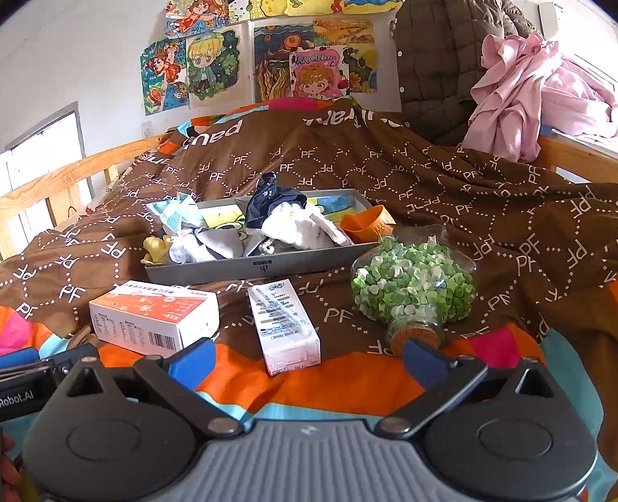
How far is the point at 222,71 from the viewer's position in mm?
1096

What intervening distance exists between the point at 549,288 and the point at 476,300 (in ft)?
0.308

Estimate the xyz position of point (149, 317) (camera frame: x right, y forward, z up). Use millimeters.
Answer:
(-146, 234, -58)

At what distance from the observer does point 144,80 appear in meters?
1.093

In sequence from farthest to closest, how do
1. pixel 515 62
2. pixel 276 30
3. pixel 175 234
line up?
pixel 276 30 → pixel 515 62 → pixel 175 234

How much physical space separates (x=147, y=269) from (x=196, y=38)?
123.3 centimetres

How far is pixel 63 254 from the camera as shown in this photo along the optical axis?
318mm

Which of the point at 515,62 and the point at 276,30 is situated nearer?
the point at 515,62

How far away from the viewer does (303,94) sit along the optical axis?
1.144m

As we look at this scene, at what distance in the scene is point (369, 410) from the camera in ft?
0.674

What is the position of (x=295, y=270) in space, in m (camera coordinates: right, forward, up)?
(-0.018, 0.384, -0.026)

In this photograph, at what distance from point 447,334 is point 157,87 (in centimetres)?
149.6

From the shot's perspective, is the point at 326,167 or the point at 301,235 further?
the point at 326,167

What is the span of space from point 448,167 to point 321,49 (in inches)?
34.82

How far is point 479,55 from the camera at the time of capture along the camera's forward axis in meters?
0.557

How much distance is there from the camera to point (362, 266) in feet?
1.058

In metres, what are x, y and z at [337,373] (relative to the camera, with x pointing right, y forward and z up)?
(0.025, 0.247, -0.110)

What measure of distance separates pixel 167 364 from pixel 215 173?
663 mm

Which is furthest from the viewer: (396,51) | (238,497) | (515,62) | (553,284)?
(396,51)

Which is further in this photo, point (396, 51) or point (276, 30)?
point (276, 30)

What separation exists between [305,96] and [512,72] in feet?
2.851

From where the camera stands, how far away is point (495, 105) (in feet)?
1.581

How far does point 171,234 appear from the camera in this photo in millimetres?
369
